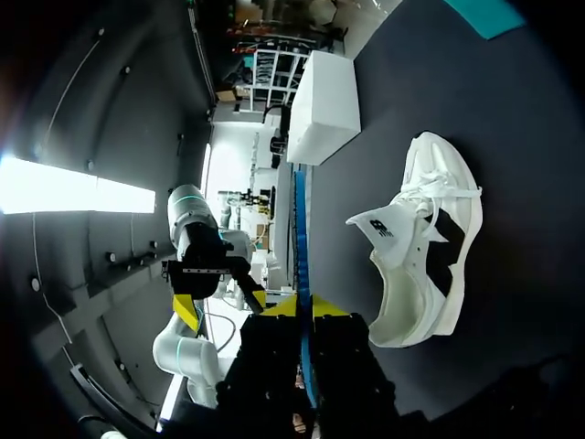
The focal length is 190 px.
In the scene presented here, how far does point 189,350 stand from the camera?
1.140 feet

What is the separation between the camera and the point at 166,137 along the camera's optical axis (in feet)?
10.497

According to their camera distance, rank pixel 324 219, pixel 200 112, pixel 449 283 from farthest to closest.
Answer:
pixel 200 112 > pixel 324 219 > pixel 449 283

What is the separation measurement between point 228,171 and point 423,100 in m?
4.849

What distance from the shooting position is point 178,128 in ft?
11.886

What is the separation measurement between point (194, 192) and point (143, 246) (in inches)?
154.13

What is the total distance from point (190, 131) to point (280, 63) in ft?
9.608

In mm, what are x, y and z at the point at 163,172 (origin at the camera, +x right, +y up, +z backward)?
(-3280, 1216, -3411)

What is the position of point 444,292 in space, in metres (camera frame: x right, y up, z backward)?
(0.160, -0.077, -0.168)

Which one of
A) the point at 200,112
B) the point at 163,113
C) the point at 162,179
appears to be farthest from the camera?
the point at 200,112

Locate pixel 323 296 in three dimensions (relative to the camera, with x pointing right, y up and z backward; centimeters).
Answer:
(6.9, -28.2, -71.8)

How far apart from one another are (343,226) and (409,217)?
39.2 centimetres

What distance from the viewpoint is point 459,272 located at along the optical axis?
0.175 meters

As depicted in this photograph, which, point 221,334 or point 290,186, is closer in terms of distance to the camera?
point 290,186

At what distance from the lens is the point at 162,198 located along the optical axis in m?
3.540

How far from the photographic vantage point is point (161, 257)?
10.270 feet

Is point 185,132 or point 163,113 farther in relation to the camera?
point 185,132

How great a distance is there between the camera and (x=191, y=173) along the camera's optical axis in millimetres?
4232

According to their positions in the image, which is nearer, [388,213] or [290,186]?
[388,213]

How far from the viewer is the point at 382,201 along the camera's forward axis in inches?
15.06

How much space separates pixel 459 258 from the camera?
0.172 meters

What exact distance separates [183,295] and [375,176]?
42.3 cm

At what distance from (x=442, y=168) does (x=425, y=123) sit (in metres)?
0.134
